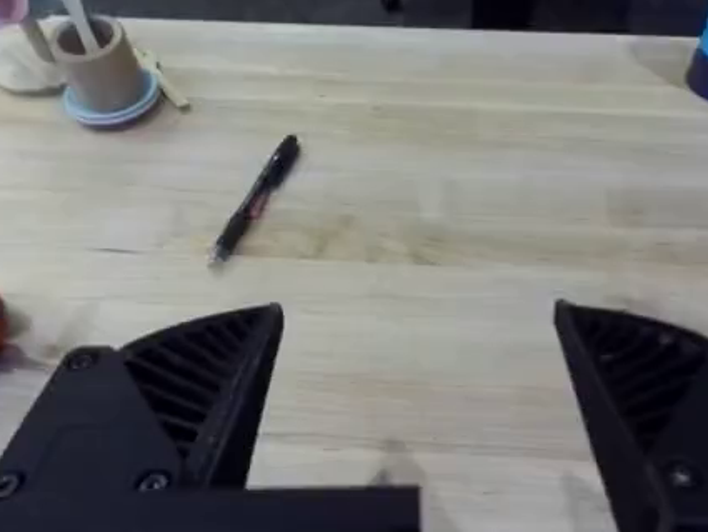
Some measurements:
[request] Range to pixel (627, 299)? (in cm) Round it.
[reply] 40 cm
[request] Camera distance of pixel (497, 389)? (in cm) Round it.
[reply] 37 cm
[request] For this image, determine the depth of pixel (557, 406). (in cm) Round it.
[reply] 36 cm
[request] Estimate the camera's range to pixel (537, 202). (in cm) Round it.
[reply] 46 cm
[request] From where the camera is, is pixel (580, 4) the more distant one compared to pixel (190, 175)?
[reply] yes
